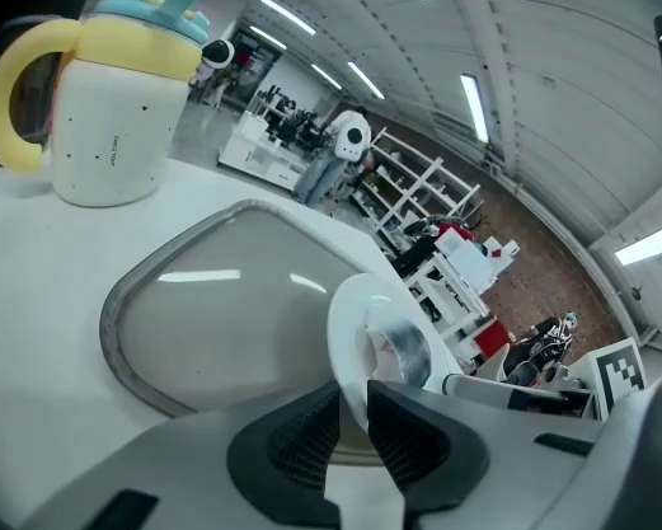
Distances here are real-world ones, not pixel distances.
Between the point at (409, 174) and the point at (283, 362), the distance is 3.94 metres.
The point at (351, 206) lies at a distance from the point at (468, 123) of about 2.70 metres.
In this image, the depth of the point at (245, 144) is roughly 1.75 metres.
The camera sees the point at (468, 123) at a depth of 2.41 metres.
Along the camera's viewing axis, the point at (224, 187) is 0.28 metres out.
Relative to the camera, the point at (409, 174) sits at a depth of 3.30 metres.
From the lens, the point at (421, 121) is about 3.61 metres away.
